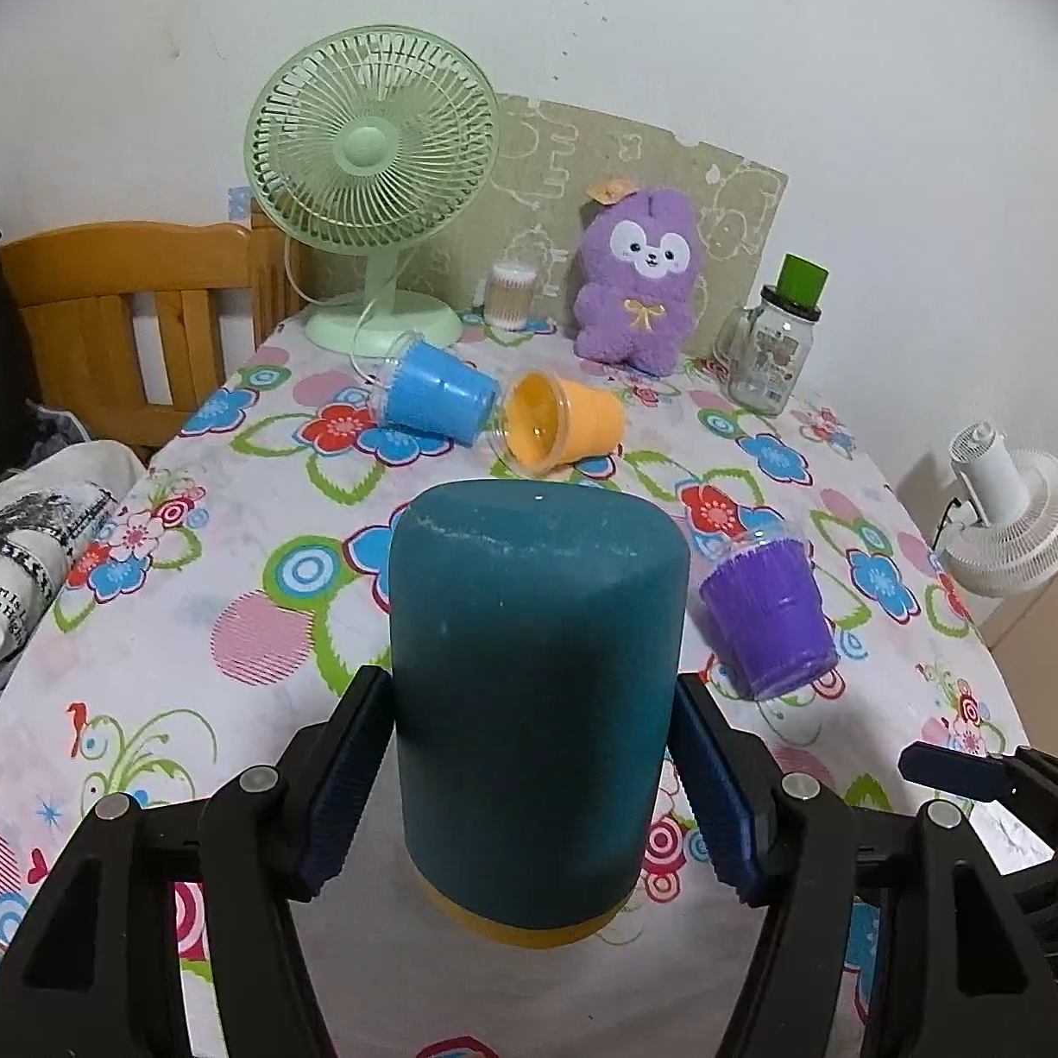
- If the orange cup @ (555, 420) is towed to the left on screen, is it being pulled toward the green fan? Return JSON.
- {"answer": "yes"}
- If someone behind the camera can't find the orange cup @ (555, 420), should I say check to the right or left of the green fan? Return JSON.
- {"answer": "right"}
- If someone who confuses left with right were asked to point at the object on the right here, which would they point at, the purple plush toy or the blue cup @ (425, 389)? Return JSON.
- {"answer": "the blue cup"}
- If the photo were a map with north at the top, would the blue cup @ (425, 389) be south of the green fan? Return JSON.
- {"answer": "yes"}
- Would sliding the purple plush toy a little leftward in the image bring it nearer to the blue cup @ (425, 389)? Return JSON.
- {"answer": "yes"}
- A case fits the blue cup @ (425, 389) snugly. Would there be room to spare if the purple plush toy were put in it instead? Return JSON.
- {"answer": "no"}
